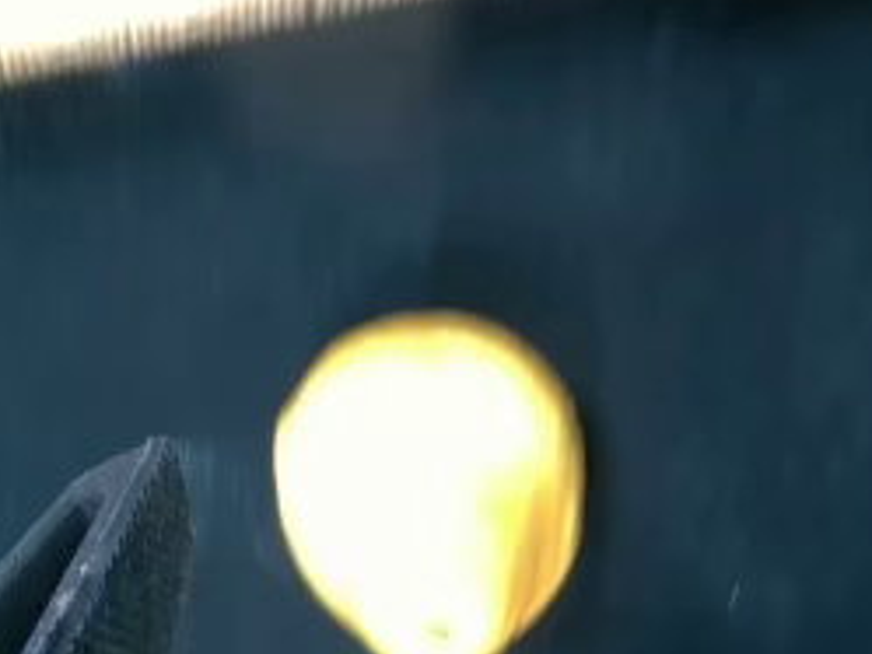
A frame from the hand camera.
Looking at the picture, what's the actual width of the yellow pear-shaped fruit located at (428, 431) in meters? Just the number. 0.070
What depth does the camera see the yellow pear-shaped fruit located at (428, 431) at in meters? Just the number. 0.220
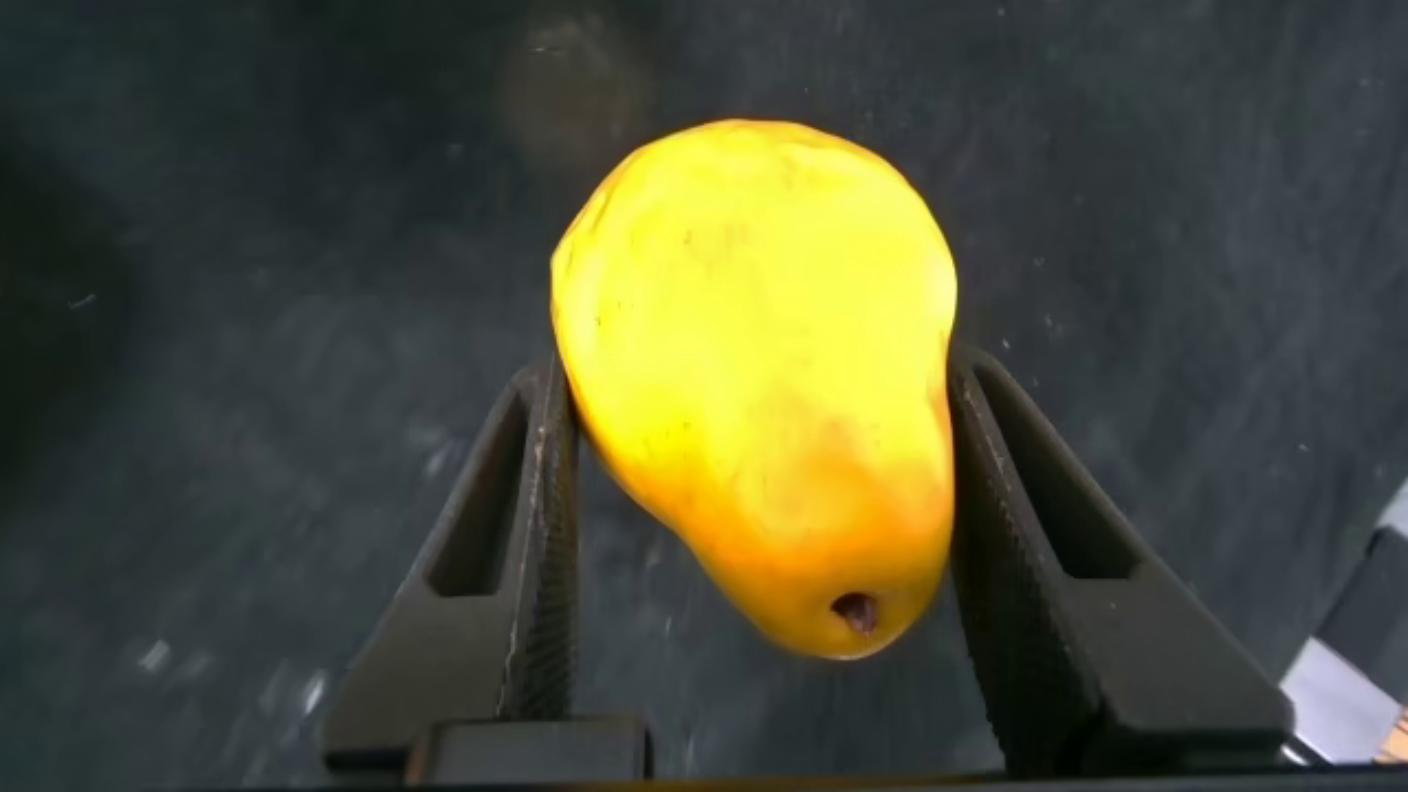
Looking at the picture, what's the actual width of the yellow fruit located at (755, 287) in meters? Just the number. 0.049
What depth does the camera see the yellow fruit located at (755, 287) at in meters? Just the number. 0.089
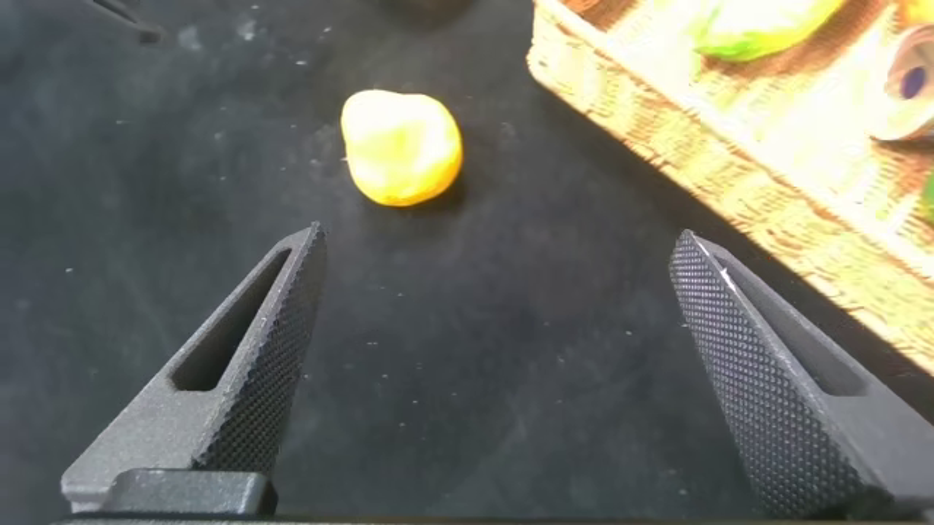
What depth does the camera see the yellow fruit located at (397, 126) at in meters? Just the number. 0.283
